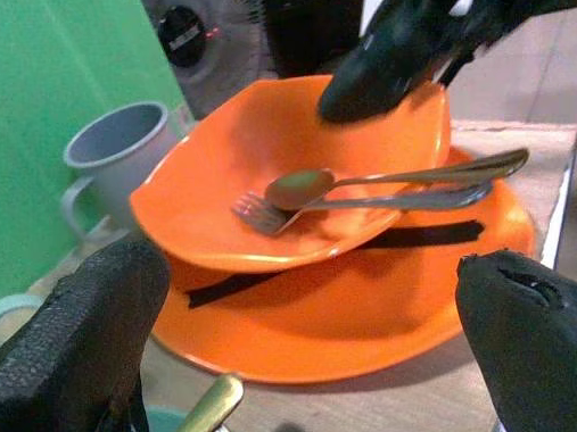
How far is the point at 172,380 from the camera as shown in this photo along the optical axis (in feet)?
0.803

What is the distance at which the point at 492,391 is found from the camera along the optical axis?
0.089 meters

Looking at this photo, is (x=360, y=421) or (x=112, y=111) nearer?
(x=360, y=421)

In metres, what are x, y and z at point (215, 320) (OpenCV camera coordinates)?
(-0.040, 0.058, 0.256)

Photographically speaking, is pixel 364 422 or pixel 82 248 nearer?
pixel 364 422

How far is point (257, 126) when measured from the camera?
33.5cm

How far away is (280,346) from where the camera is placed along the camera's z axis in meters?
0.235

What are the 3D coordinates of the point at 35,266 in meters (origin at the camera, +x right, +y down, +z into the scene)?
(-0.188, 0.038, 0.340)

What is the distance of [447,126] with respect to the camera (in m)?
0.250

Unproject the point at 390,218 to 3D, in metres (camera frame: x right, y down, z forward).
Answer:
(0.045, 0.002, 0.210)

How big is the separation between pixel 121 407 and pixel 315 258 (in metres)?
0.131

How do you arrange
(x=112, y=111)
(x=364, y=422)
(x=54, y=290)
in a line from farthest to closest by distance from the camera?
(x=112, y=111), (x=364, y=422), (x=54, y=290)

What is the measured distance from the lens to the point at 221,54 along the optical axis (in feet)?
2.630

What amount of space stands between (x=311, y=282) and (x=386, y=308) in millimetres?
45

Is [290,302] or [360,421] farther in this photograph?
[290,302]

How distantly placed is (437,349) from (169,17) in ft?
2.143

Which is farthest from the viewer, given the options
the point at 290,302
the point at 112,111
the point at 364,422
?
the point at 112,111

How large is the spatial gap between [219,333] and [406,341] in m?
0.097

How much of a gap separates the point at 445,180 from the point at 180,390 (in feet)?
0.545

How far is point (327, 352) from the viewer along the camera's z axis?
0.736 ft

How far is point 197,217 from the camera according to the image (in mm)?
285

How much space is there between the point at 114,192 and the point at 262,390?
0.167m

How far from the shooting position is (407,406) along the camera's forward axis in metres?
0.201
